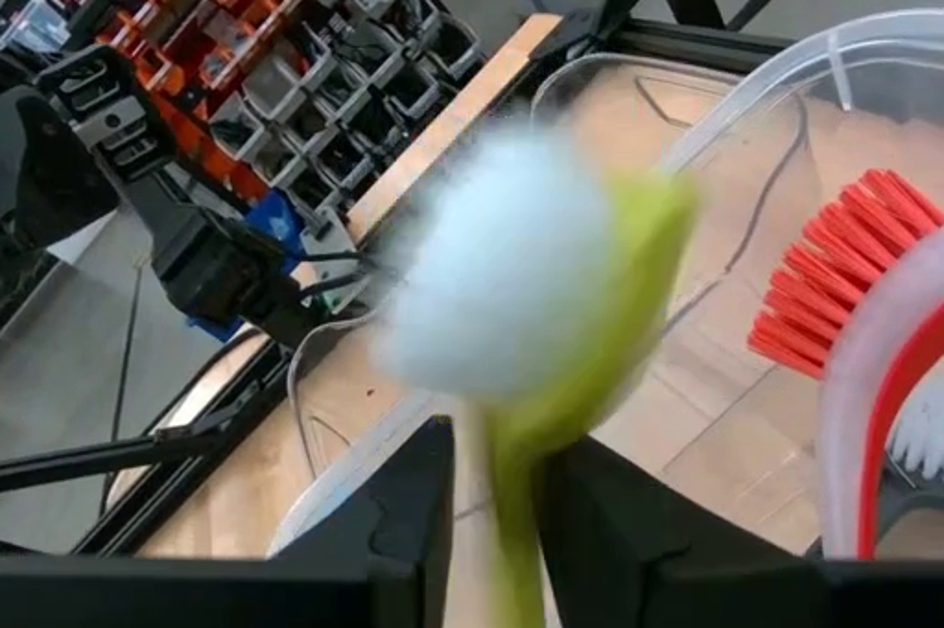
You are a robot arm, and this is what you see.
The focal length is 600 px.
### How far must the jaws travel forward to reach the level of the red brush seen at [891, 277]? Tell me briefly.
Approximately 6.2 cm.

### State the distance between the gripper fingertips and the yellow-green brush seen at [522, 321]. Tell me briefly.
It measures 3.6 cm.

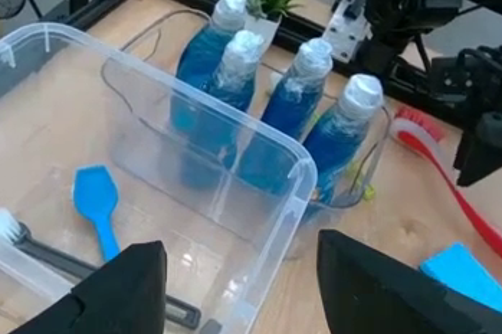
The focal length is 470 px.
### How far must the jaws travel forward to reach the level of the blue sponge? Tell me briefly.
Approximately 30.8 cm.

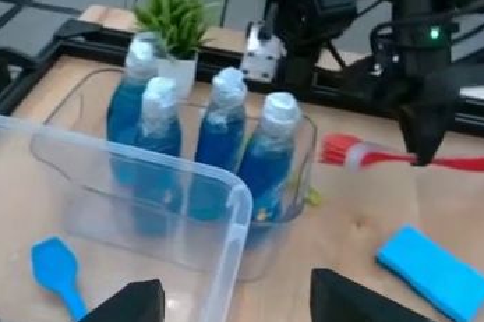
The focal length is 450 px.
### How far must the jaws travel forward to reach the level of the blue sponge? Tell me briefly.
Approximately 29.8 cm.

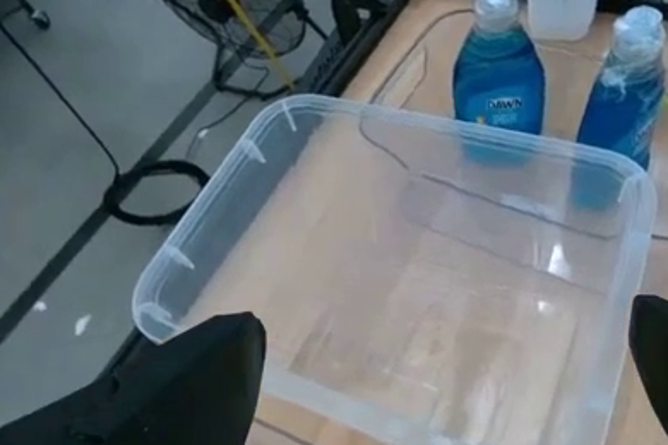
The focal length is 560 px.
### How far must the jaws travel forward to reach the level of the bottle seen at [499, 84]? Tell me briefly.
Approximately 34.6 cm.

